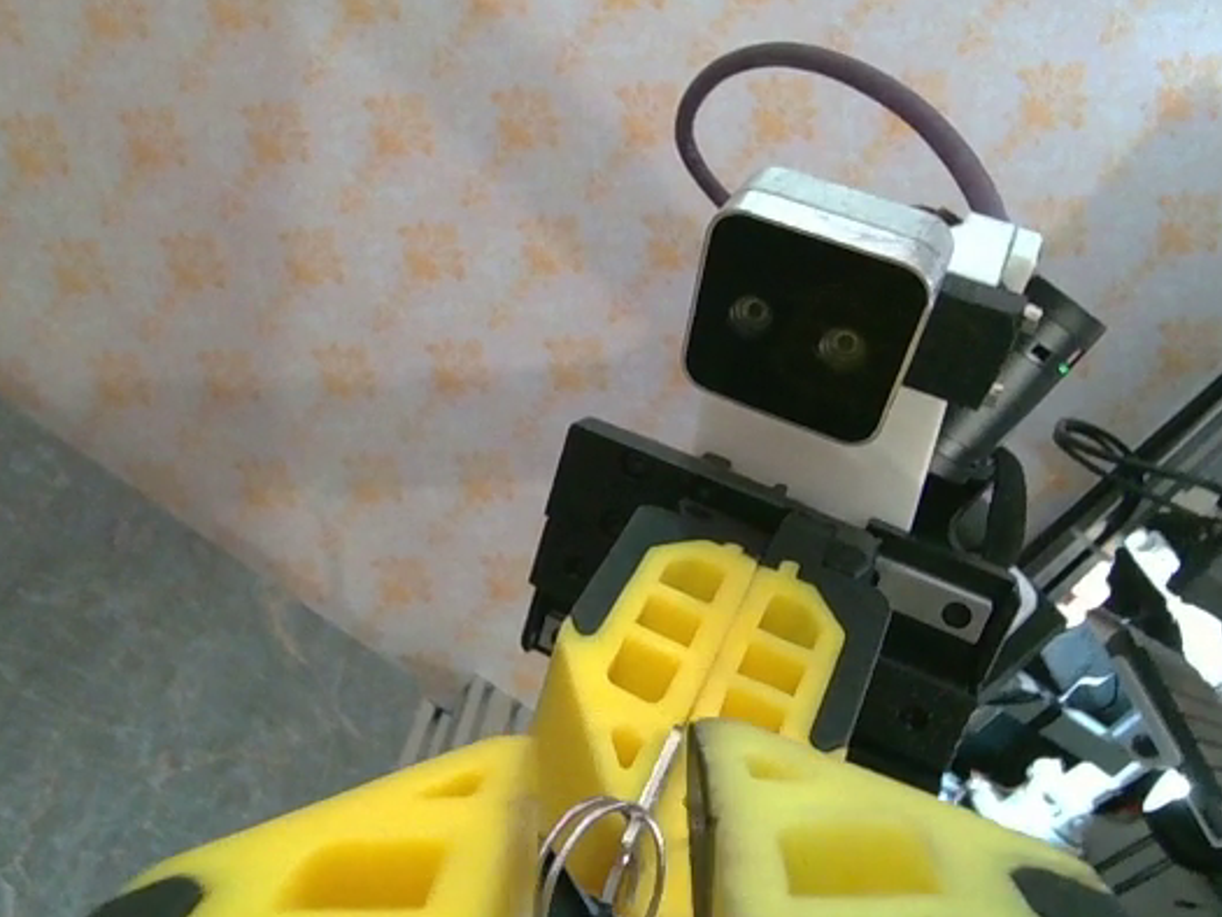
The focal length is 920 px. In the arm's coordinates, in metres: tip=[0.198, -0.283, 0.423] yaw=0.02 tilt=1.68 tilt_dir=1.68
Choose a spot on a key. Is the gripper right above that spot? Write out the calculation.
Key: pixel (652, 787)
Going straight down, the gripper lands: below the image
Gap right in the image: about 0.021 m
Gap up in the image: about 0.031 m
Image right, in the arm's axes = (cos(yaw), sin(yaw)) = (cos(0.02), sin(0.02)) = (1.000, 0.020)
Image up, in the arm's axes = (-sin(yaw), cos(yaw)) = (-0.020, 1.000)
Move = gap right * image right + gap up * image up = 0.021 * (1.000, 0.020) + 0.031 * (-0.020, 1.000) = (0.020, 0.031) m
New position = tip + move = (0.198, -0.283) + (0.020, 0.031) = (0.218, -0.252) m
Distance to move = sqrt(0.020^2 + 0.031^2) = 0.037 m
Lined up (within 0.02 m)? 0.037 >= 0.02, so no
